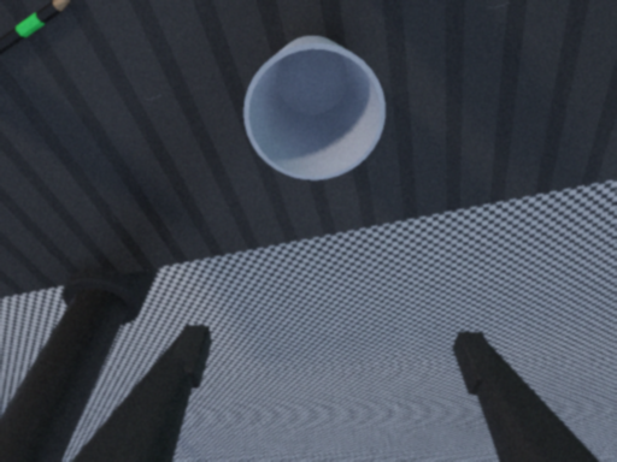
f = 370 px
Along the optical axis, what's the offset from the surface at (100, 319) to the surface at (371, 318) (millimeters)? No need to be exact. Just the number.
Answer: 1271
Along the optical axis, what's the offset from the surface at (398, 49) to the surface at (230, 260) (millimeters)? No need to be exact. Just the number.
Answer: 1144
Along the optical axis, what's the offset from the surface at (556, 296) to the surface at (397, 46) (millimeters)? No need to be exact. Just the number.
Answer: -1309
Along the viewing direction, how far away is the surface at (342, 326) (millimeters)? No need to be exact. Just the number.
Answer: 1712
